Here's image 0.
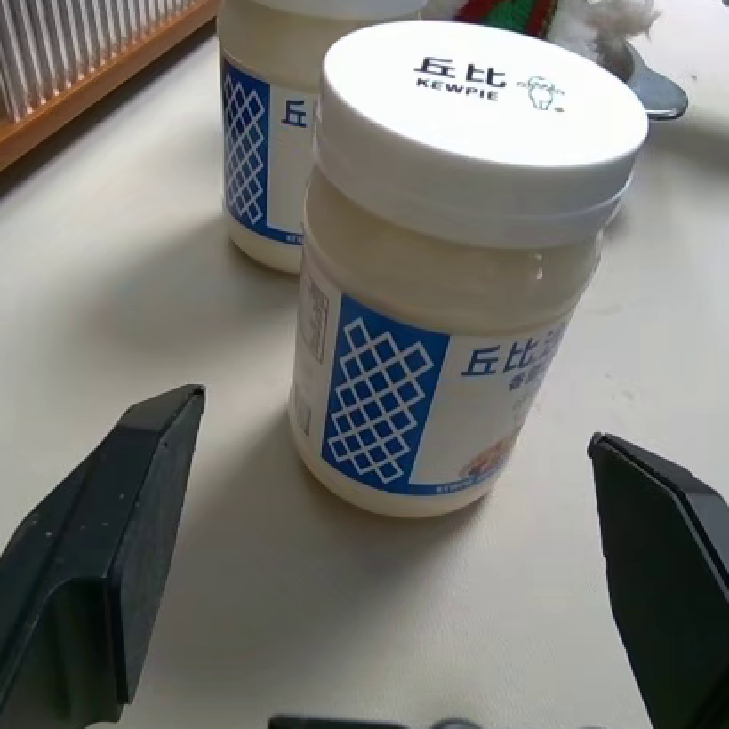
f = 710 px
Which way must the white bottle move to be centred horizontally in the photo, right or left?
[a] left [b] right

[a] left

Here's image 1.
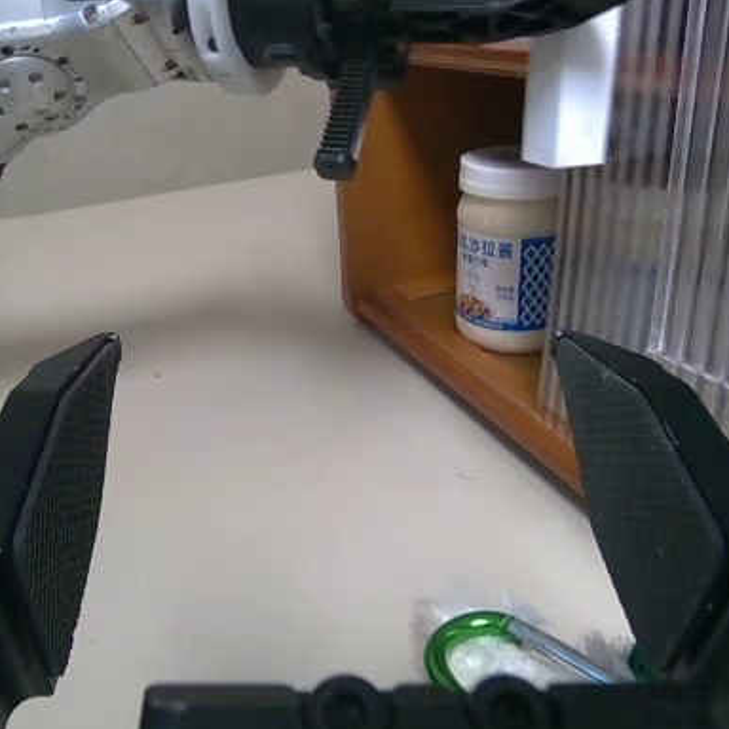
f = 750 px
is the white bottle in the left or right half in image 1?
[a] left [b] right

[b] right

